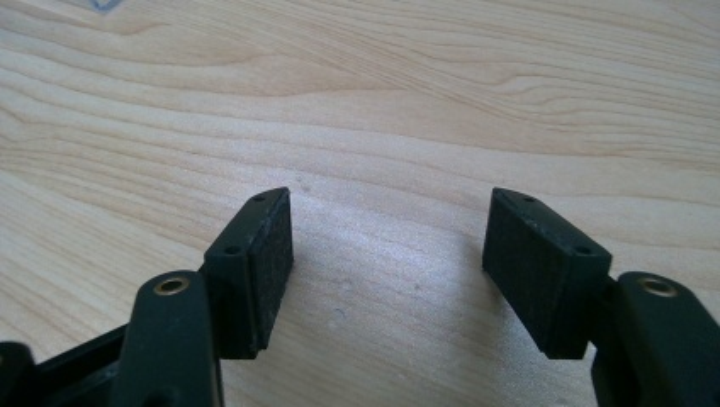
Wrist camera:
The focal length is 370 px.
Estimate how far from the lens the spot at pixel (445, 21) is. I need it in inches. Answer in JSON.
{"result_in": 6.2}
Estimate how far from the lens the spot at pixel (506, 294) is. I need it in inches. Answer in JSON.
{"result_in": 3.2}
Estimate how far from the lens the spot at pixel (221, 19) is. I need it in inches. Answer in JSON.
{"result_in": 6.2}
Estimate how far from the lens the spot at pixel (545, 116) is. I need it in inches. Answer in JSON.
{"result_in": 5.2}
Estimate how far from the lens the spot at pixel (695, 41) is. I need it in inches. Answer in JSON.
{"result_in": 6.1}
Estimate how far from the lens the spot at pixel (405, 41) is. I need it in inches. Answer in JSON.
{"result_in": 6.0}
